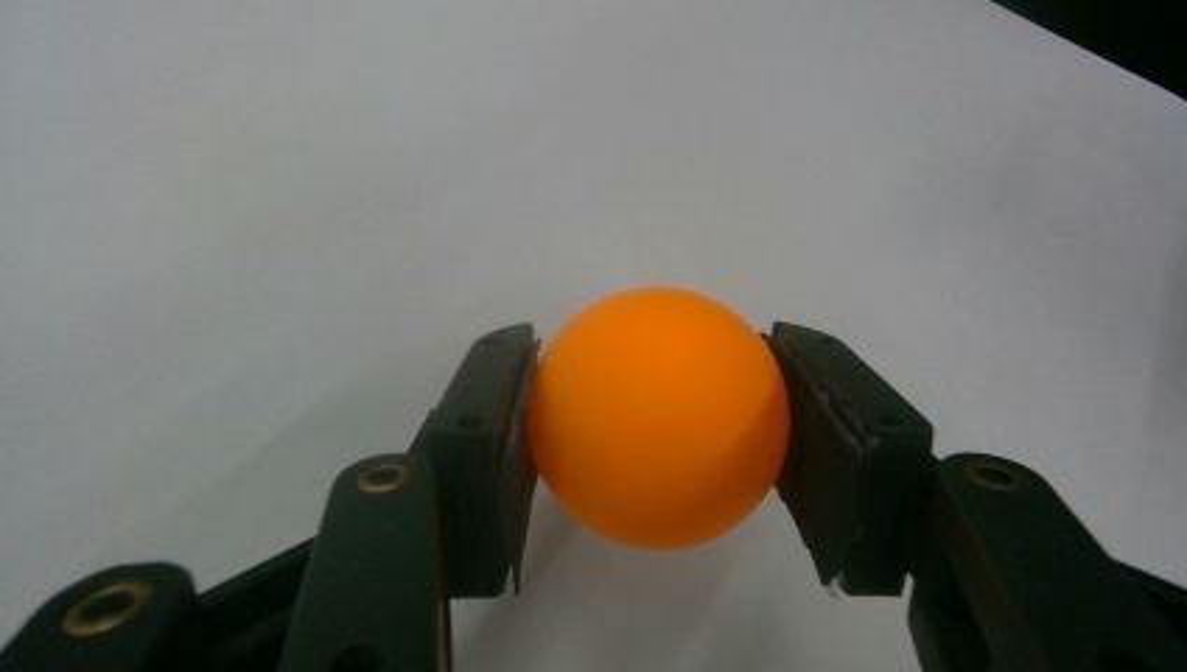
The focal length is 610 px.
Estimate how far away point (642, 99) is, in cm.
21.1
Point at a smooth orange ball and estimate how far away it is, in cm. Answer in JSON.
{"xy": [656, 404], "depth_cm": 6.8}
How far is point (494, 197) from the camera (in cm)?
17.4
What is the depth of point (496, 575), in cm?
7.2
